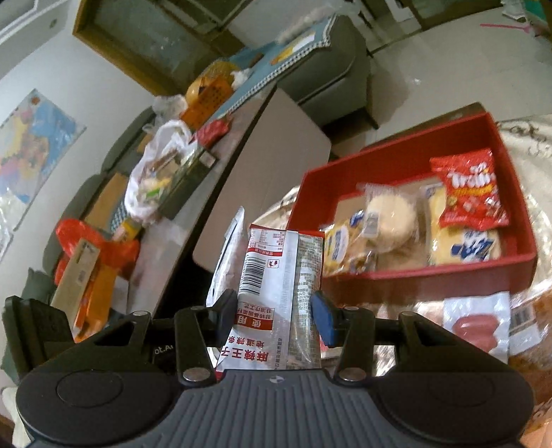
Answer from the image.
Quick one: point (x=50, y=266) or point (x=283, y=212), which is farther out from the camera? Point (x=50, y=266)
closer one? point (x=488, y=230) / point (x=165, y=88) Point (x=488, y=230)
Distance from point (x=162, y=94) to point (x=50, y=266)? About 180.7 cm
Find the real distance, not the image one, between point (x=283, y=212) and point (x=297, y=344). About 39.0 cm
